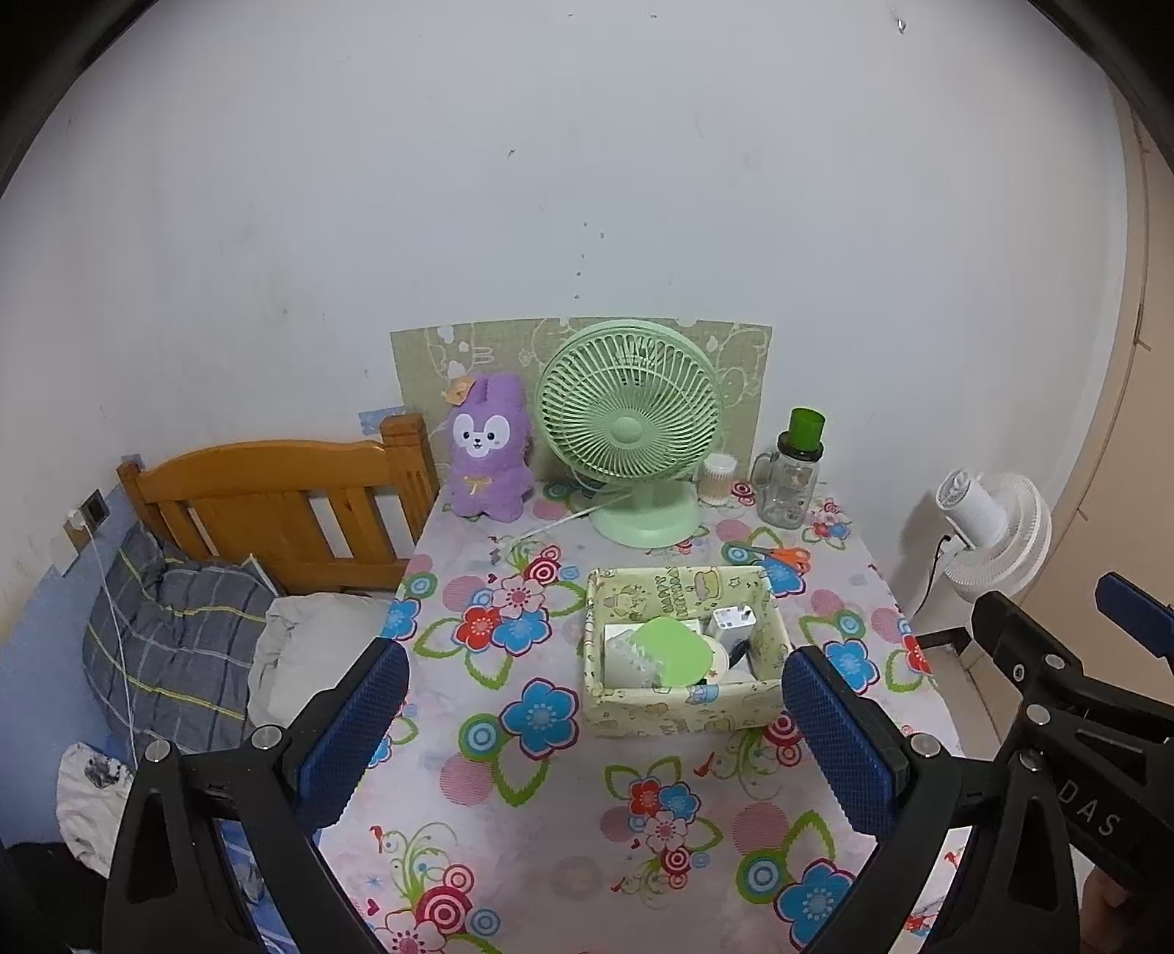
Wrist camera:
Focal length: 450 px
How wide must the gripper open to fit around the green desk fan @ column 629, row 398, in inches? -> Close to 8.3 inches.
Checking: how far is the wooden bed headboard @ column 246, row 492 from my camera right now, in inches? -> 29.4 inches, roughly.
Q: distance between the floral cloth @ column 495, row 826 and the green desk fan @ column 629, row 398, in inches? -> They're about 17.8 inches apart.
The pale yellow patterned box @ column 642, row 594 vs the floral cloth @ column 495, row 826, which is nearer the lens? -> The floral cloth is the nearer one.
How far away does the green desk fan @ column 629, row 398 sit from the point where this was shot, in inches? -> Somewhere near 18.4 inches.
